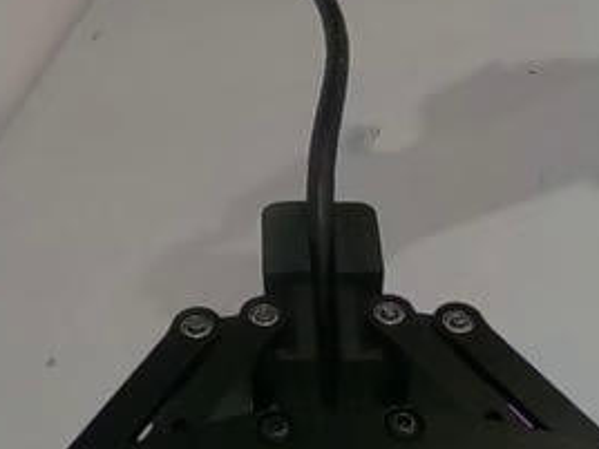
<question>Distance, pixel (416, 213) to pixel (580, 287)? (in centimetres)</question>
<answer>roughly 8.2 cm</answer>
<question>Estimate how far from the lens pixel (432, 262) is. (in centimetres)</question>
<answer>Close to 36.0 cm.</answer>
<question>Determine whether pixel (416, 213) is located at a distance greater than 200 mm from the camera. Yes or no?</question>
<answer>Yes</answer>
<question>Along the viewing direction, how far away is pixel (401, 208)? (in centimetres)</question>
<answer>Close to 38.8 cm.</answer>
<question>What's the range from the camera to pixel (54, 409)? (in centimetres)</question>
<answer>About 38.1 cm from the camera.</answer>
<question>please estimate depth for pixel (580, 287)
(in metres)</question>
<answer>It's 0.327 m away.</answer>
